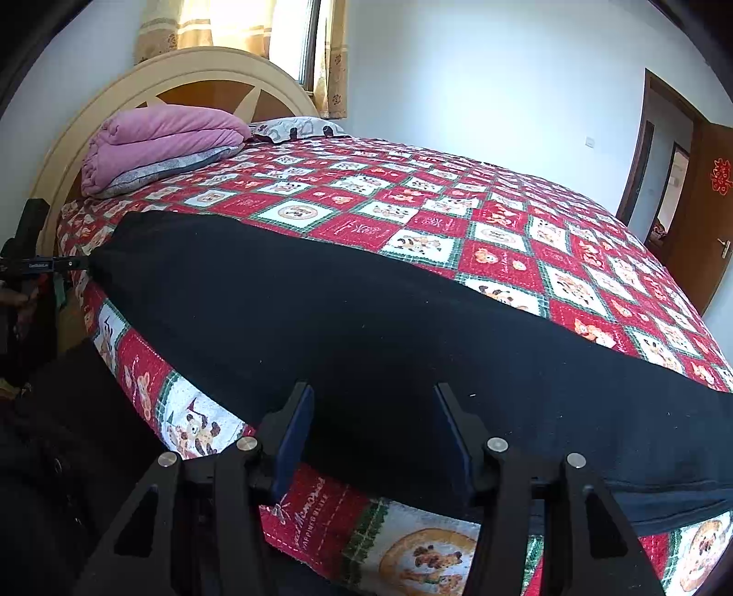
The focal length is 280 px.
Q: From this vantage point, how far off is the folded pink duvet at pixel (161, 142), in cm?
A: about 52.1 cm
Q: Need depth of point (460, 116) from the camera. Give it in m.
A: about 1.799 m
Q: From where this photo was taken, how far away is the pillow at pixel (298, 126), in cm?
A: about 108.0 cm
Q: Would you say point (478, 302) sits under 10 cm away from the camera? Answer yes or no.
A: no
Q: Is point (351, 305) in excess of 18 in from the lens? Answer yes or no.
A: no
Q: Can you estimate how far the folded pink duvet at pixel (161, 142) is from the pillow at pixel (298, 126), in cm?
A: about 73.3 cm
